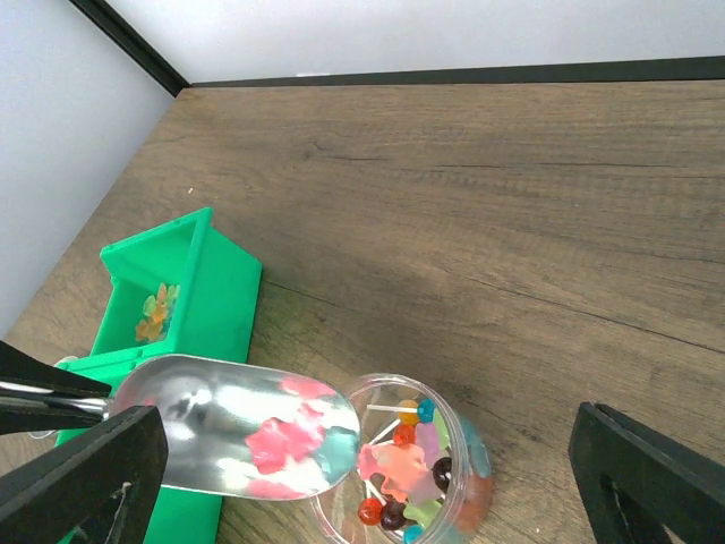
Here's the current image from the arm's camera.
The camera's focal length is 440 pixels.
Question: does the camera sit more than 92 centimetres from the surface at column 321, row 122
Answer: Nope

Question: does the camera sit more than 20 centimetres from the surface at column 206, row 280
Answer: Yep

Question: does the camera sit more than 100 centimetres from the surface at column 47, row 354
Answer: Nope

